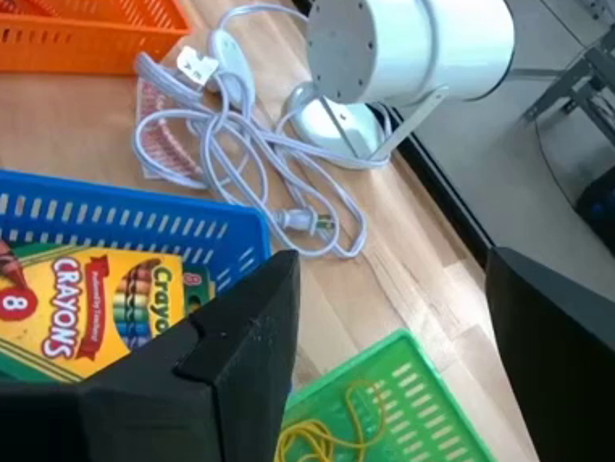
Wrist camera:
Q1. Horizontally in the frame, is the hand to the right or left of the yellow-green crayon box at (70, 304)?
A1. Right.

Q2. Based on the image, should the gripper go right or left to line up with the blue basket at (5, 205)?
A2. Left.

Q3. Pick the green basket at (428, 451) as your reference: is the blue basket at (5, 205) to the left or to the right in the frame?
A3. Left.

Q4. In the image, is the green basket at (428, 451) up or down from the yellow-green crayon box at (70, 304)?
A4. Down.

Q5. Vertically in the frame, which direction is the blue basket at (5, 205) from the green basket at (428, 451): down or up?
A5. Up.

